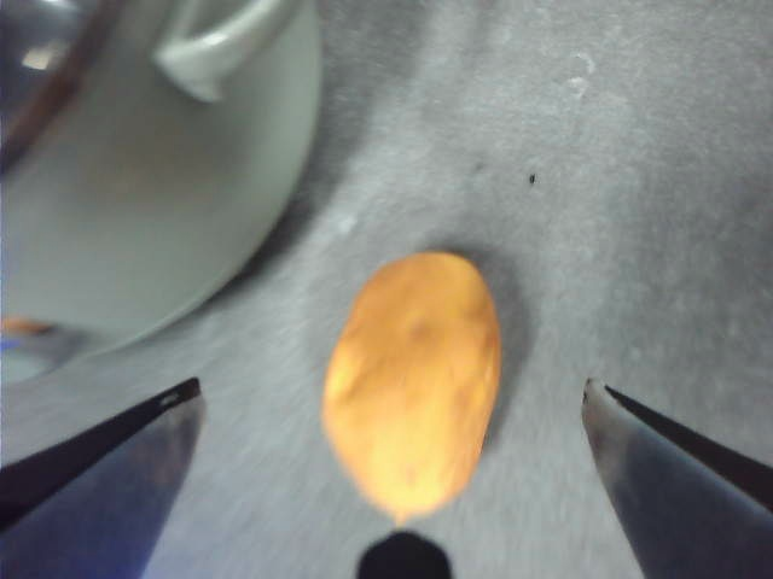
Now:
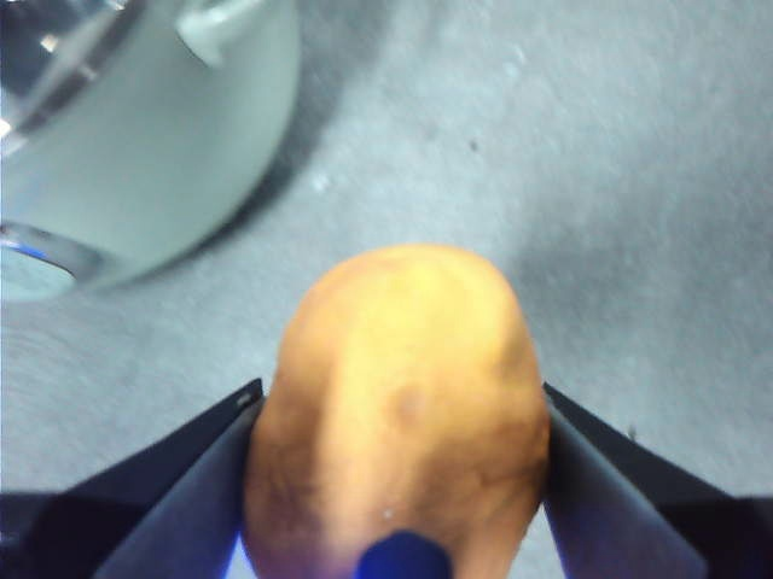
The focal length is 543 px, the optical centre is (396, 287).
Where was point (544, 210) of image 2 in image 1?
[623, 259]
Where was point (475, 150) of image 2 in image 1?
[533, 183]
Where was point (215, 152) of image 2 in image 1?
[217, 203]
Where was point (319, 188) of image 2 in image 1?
[345, 230]
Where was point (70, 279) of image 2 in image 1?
[47, 361]
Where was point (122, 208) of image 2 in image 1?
[102, 281]
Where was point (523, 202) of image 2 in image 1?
[596, 248]
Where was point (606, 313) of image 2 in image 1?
[707, 392]
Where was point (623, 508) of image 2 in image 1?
on the gripper
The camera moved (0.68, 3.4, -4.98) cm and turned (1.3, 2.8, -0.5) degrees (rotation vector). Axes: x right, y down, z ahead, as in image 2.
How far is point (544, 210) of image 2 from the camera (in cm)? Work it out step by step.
Same point in image 1: (623, 259)
Lens distortion: small
Without the rotation = (623, 259) rotated by (-1.3, -2.8, 0.5) degrees = (592, 274)
Shift in y = 274 − 210 = 64 px
Pixels from centre = 274 − 287 = -13 px
Depth = (focal length × move down − pixels from centre × move ahead) ÷ shift = (543 × 3.4 − (-13) × (-4.98)) ÷ 64 = (1846.2 − 64.74) ÷ 64 = 1781.46 ÷ 64 = 27.8 cm
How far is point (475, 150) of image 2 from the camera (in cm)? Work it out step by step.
Same point in image 1: (533, 183)
Lens distortion: small
Without the rotation = (533, 183) rotated by (-1.3, -2.8, 0.5) degrees = (505, 198)
Shift in y = 198 − 150 = 48 px
Pixels from centre = 198 − 287 = -89 px
Depth = (focal length × move down − pixels from centre × move ahead) ÷ shift = (543 × 3.4 − (-89) × (-4.98)) ÷ 48 = (1846.2 − 443.22) ÷ 48 = 1402.98 ÷ 48 = 29.2 cm
